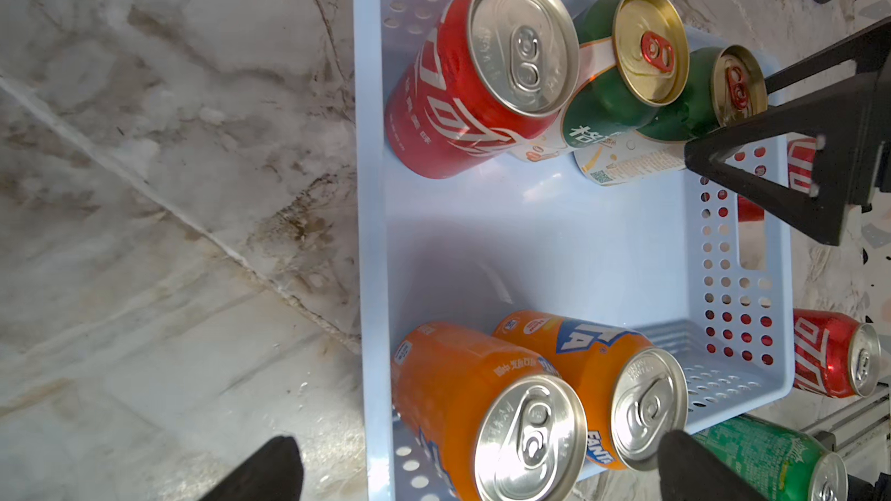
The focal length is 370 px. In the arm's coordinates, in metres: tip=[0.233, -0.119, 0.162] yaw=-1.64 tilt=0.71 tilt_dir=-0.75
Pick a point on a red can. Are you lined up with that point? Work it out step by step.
Red can: at (486, 85)
Going straight down, the gripper lands at: (362, 345)
Error right in the image ≈ 0.022 m
Error up in the image ≈ 0.109 m
Image right, in the arm's axes = (cos(yaw), sin(yaw)) = (cos(-1.64), sin(-1.64)) = (-0.069, -0.998)
Image up, in the arm's axes = (-sin(yaw), cos(yaw)) = (0.998, -0.069)
Move = error right * image right + error up * image up = 0.022 * (-0.069, -0.998) + 0.109 * (0.998, -0.069) = (0.107, -0.029) m
Target = tip + move = (0.233, -0.119) + (0.107, -0.029) = (0.340, -0.148) m
Length of the move = sqrt(0.107^2 + (-0.029)^2) = 0.111 m
Lined up (within 0.02 m)? 0.111 >= 0.02, so no
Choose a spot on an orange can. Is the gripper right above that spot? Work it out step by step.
Orange can: at (490, 410)
Going straight down, the gripper lands at: (362, 345)
Error right in the image ≈ 0.025 m
Error up in the image ≈ -0.006 m
Image right, in the arm's axes = (cos(yaw), sin(yaw)) = (cos(-1.64), sin(-1.64)) = (-0.069, -0.998)
Image up, in the arm's axes = (-sin(yaw), cos(yaw)) = (0.998, -0.069)
Move = error right * image right + error up * image up = 0.025 * (-0.069, -0.998) + (-0.006) * (0.998, -0.069) = (-0.008, -0.025) m
Target = tip + move = (0.233, -0.119) + (-0.008, -0.025) = (0.225, -0.144) m
Length of the move = sqrt((-0.008)^2 + (-0.025)^2) = 0.026 m
Lined up (within 0.02 m)? 0.026 >= 0.02, so no
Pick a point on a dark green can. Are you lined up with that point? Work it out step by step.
Dark green can: at (783, 463)
Going straight down, the gripper lands at: (362, 345)
Error right in the image ≈ 0.275 m
Error up in the image ≈ -0.088 m
Image right, in the arm's axes = (cos(yaw), sin(yaw)) = (cos(-1.64), sin(-1.64)) = (-0.069, -0.998)
Image up, in the arm's axes = (-sin(yaw), cos(yaw)) = (0.998, -0.069)
Move = error right * image right + error up * image up = 0.275 * (-0.069, -0.998) + (-0.088) * (0.998, -0.069) = (-0.107, -0.268) m
Target = tip + move = (0.233, -0.119) + (-0.107, -0.268) = (0.126, -0.387) m
Length of the move = sqrt((-0.107)^2 + (-0.268)^2) = 0.289 m
Lined up (within 0.02 m)? 0.289 >= 0.02, so no
